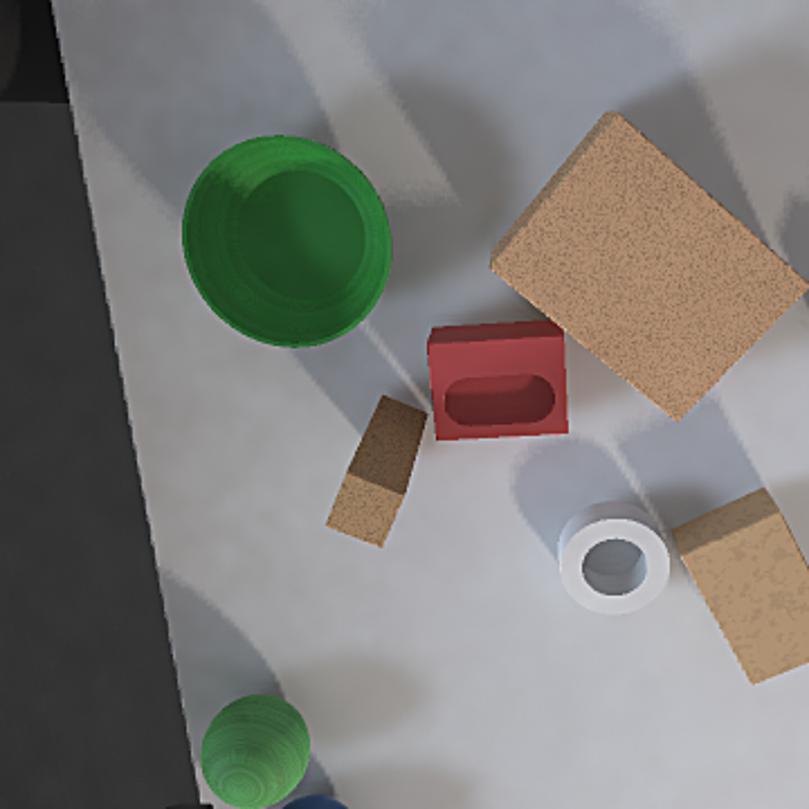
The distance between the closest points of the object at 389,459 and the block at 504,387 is 0.2 inches.
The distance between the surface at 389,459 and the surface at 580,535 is 4.5 inches.
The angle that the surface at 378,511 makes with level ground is 0°.
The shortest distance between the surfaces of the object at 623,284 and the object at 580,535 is 2.4 inches.
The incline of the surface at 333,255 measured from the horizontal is 0°.
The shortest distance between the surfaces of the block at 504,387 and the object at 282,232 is 1.1 inches.
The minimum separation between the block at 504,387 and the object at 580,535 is 2.0 inches.
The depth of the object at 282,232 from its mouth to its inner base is 1.1 inches.
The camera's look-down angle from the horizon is 69°.
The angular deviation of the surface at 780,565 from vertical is 90°.
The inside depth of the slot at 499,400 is 0.3 inches.
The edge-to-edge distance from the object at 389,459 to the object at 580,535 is 3.4 inches.
